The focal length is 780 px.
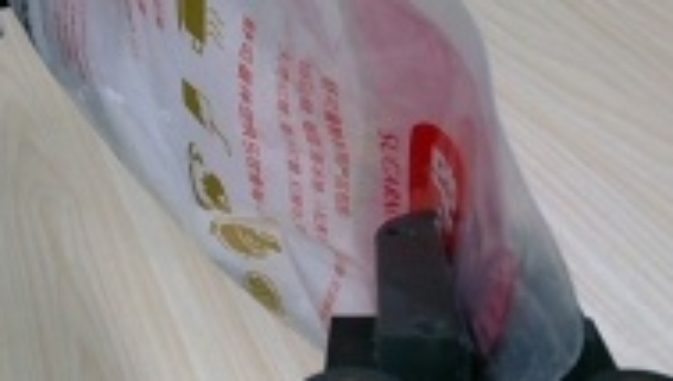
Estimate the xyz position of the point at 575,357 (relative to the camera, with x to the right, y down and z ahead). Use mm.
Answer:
(25, 18, 80)

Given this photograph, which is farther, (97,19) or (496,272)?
(97,19)

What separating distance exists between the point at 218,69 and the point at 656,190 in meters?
0.278

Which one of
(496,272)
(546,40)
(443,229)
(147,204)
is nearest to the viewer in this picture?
(496,272)

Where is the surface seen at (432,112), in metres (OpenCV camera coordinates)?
(0.013, -0.011, 0.107)

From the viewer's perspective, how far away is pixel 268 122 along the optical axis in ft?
0.483

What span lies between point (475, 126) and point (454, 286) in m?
0.020

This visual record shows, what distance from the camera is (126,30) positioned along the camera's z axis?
0.555 feet

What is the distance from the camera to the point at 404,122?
115 millimetres

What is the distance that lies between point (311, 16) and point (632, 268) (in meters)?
0.257

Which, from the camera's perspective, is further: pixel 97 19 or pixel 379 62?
pixel 97 19

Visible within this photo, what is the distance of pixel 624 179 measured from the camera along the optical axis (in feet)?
1.216

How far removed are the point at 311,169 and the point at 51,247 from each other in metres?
0.268

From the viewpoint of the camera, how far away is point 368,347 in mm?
91

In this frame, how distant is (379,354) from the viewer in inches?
3.17

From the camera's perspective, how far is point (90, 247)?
14.72 inches

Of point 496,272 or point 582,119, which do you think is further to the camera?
point 582,119

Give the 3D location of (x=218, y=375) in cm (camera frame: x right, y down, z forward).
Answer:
(-4.8, 7.6, 31.6)

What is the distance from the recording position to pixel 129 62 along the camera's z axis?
172 mm

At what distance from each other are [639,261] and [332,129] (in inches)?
9.71

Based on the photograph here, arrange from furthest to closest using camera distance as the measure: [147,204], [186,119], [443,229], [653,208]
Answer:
1. [147,204]
2. [653,208]
3. [186,119]
4. [443,229]

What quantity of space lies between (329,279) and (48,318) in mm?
227

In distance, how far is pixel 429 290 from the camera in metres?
0.088
